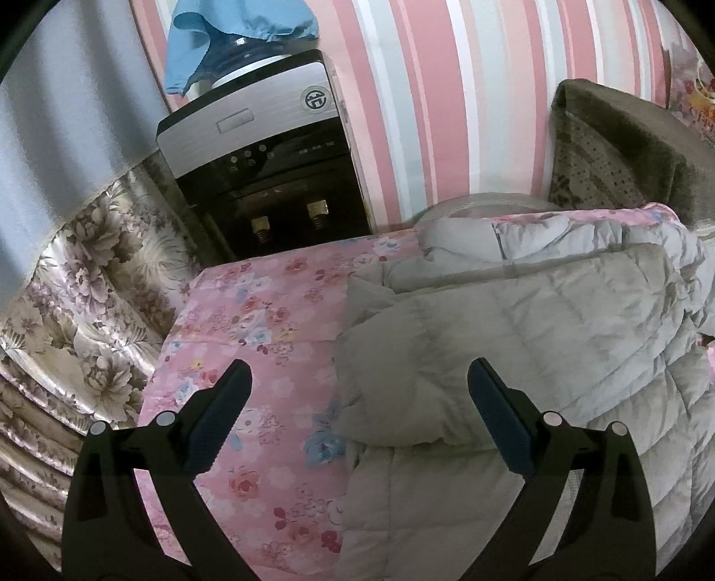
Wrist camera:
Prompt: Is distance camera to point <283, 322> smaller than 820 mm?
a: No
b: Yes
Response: b

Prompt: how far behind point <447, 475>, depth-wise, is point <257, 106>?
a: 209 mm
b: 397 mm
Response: a

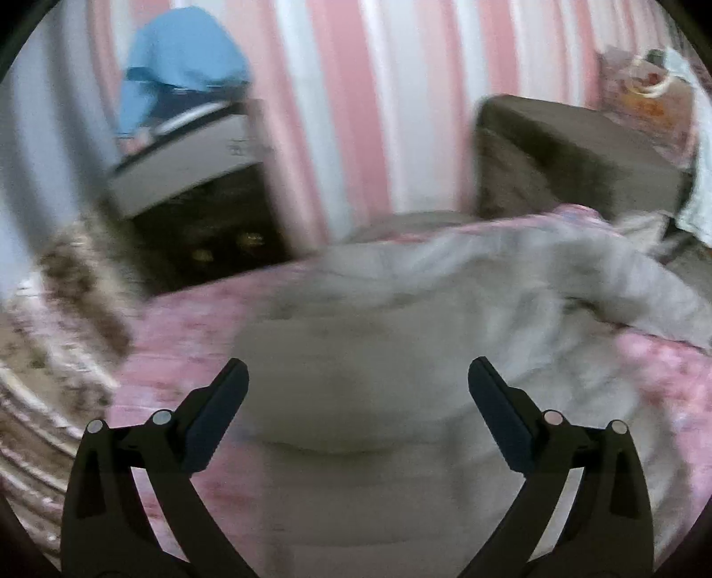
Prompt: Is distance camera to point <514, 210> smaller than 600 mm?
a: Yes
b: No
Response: b

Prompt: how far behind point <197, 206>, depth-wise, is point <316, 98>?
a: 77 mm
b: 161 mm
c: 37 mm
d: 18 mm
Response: b

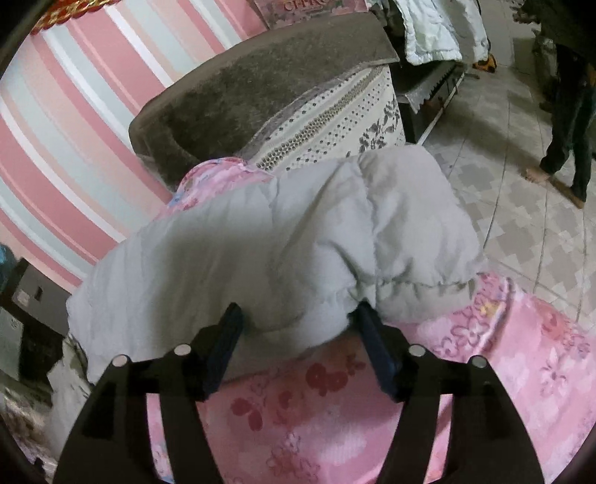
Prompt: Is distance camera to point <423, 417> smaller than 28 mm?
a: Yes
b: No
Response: b

